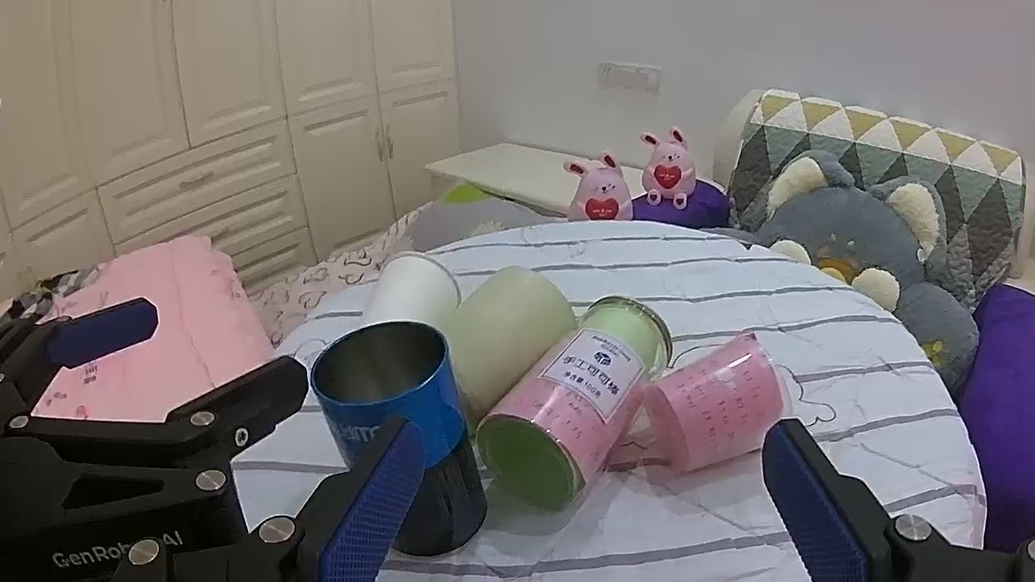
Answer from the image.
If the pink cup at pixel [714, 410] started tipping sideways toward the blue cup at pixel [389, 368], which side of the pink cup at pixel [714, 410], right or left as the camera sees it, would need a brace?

left

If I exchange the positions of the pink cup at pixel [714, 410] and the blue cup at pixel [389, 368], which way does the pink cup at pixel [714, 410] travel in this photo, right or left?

left

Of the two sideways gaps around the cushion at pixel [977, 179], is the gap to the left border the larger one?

yes

